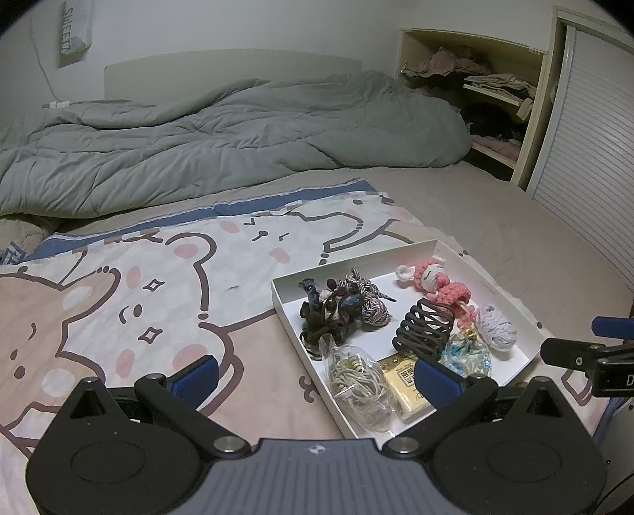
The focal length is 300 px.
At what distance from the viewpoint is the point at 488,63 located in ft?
3.340

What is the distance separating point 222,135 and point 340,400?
2.629 ft

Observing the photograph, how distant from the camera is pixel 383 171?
0.896 m

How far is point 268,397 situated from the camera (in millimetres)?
311

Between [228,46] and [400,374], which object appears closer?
[400,374]

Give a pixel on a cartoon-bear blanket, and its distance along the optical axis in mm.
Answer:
[159,277], 433 mm

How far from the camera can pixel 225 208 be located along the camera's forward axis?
0.619 m

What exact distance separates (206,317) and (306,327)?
0.470 ft

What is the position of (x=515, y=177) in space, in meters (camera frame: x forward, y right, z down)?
(0.911, 0.788, -0.442)

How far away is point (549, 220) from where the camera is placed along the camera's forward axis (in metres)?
0.778

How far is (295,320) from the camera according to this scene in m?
0.398

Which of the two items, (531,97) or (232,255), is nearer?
(232,255)

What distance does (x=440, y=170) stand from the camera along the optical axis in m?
0.969

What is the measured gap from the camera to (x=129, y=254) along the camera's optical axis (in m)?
0.456

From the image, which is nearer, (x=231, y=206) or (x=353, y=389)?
(x=353, y=389)

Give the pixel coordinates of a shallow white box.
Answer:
(285, 304)

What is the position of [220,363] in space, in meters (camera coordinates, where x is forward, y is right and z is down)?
(0.339, -0.117, 0.091)

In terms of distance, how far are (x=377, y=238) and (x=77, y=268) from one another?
1.925 ft

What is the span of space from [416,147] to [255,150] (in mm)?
585
